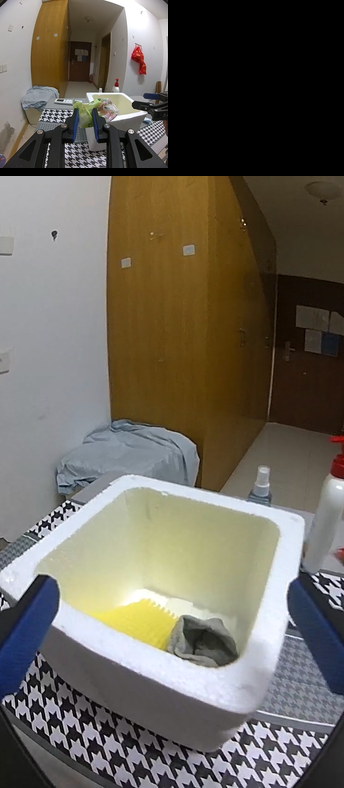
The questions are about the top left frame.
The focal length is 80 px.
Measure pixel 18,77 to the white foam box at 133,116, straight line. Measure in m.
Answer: Approximately 1.337 metres.
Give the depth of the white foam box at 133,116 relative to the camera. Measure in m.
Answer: Approximately 0.170 metres.
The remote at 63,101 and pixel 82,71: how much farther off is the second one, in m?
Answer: Approximately 3.435 metres.
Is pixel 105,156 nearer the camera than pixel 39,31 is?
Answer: Yes.
